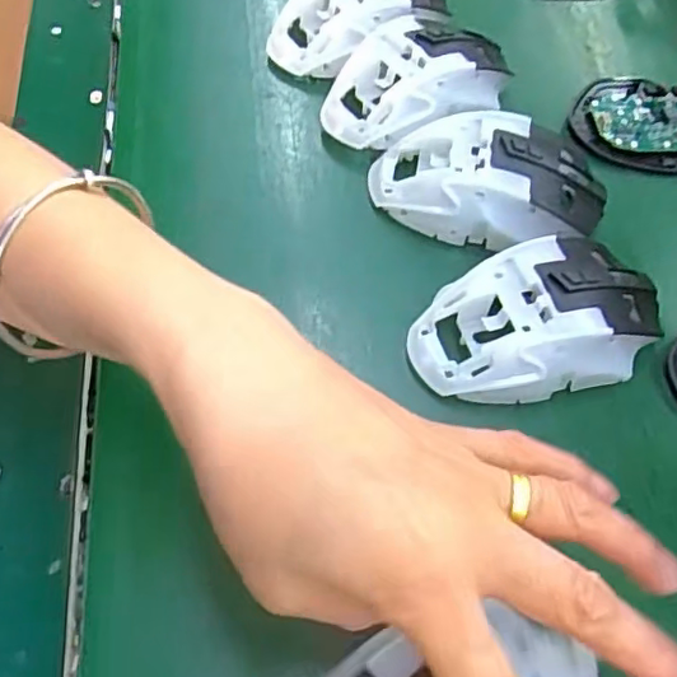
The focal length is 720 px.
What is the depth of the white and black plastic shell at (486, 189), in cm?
35.9
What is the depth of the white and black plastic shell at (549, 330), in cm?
31.8
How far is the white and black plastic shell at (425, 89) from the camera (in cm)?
39.3
